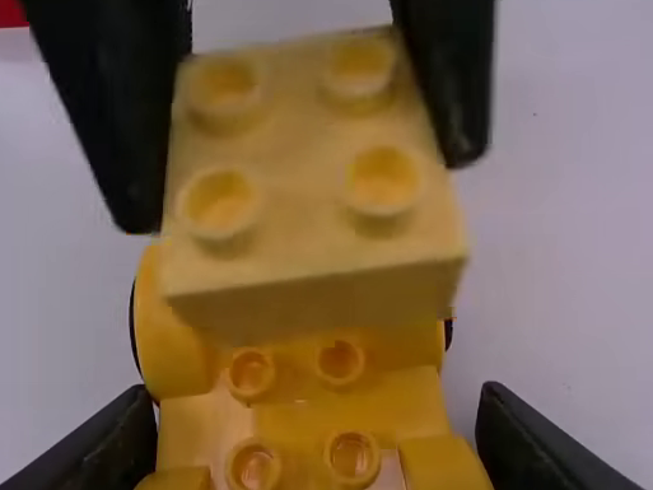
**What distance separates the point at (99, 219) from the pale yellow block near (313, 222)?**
~107 mm

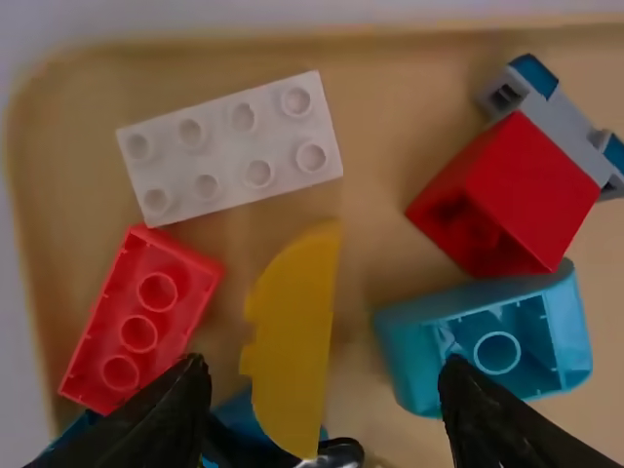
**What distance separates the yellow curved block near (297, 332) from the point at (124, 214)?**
~75 mm

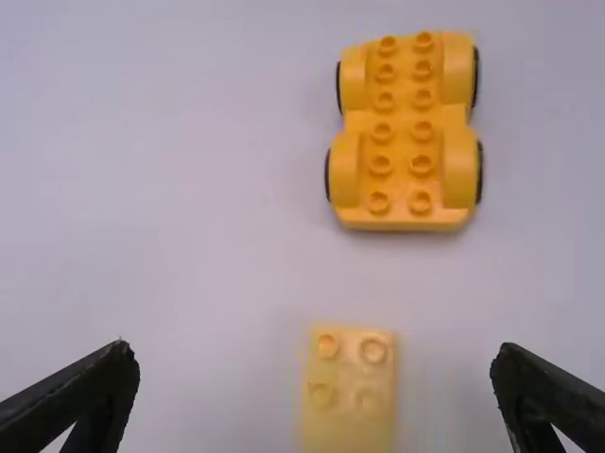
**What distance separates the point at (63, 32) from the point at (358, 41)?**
~243 mm

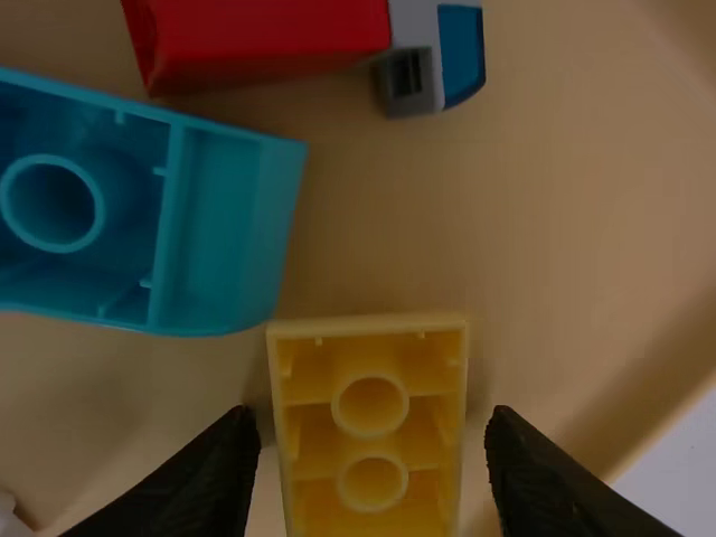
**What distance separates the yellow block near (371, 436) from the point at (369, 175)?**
~47 mm

